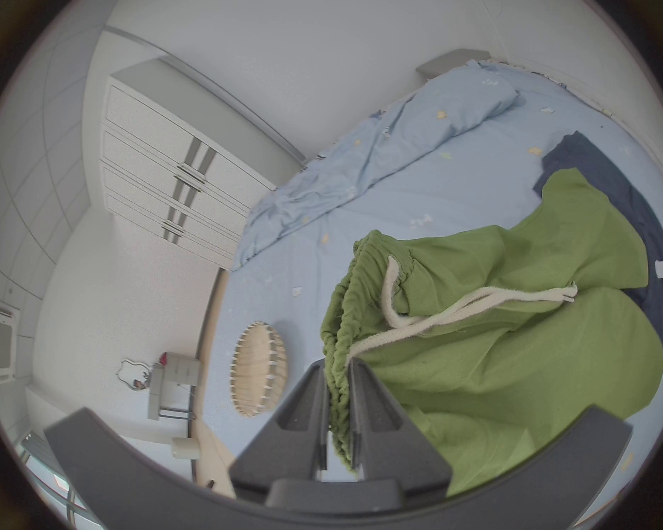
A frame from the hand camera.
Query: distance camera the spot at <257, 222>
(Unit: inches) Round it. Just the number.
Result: 39
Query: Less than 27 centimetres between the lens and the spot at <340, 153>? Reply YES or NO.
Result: NO.
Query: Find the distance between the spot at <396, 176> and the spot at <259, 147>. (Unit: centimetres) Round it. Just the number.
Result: 117
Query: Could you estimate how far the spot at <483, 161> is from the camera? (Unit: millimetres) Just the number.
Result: 313
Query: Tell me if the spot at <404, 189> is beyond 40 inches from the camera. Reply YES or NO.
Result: NO.
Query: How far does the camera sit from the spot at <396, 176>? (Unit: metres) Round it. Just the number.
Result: 0.49
